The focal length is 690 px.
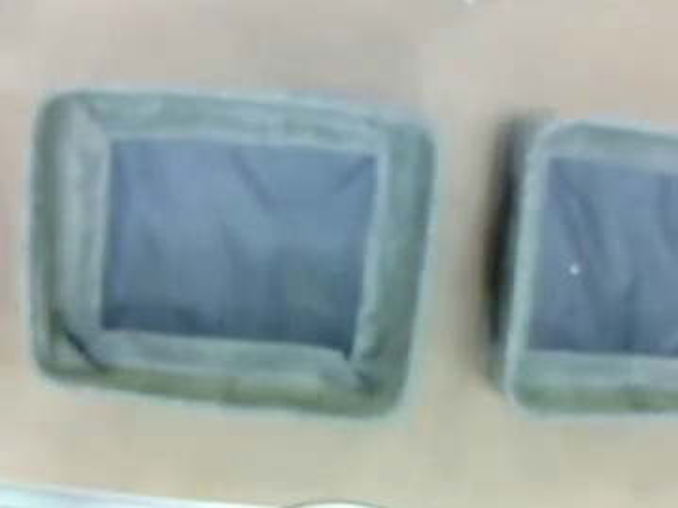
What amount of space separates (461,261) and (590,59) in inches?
7.96

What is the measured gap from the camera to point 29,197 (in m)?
0.449

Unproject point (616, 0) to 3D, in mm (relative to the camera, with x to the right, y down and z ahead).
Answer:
(232, -219, 526)

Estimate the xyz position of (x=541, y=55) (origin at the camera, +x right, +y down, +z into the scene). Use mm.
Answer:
(163, -164, 530)

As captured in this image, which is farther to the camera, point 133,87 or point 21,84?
point 21,84

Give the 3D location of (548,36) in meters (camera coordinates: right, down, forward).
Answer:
(0.169, -0.180, 0.528)

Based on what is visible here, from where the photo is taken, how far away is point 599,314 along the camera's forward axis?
56.1 centimetres

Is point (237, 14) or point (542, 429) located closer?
point (237, 14)

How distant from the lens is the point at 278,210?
534 mm

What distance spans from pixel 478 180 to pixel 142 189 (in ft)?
0.869

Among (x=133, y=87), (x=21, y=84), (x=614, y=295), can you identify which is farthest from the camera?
(x=614, y=295)

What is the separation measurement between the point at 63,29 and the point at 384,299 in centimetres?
33.8

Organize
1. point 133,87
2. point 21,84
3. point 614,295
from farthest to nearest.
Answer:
point 614,295, point 21,84, point 133,87

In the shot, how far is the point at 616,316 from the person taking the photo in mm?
563

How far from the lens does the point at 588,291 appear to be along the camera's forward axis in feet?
1.830

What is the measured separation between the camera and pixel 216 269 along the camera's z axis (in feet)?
1.764

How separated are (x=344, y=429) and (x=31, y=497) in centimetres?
41.1

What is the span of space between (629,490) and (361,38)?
475 millimetres

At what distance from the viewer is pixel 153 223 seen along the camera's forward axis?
1.738 ft

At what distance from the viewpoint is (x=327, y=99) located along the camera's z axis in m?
0.477

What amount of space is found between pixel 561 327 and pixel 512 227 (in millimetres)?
110

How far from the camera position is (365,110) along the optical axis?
0.482 metres

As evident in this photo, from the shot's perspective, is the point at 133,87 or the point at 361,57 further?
the point at 361,57
